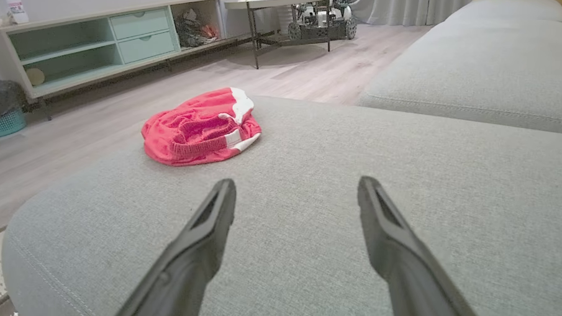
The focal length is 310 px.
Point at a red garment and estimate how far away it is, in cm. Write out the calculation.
Position in the image: (176, 133)
Edge pixels: (144, 146), (251, 116)
Apparent size = sqrt((251 - 144)^2 + (146 - 116)^2) = 111 px
Real size: about 15.5 cm
Distance = focal length * real size / apparent size = 310 * 15.5 / 111 = 43.3 cm
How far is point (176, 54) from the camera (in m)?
2.324
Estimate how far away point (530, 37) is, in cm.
90.6
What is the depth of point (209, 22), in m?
2.690
